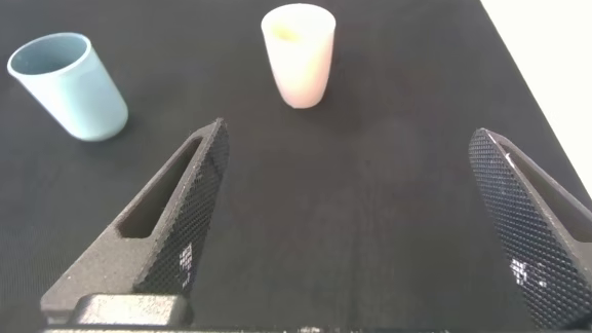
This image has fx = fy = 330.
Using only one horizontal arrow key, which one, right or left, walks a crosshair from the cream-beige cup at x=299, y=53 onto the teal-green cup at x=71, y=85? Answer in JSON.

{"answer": "left"}

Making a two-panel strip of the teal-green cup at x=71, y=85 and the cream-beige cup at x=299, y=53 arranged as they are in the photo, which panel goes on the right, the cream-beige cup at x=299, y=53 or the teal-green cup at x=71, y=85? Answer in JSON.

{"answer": "the cream-beige cup"}

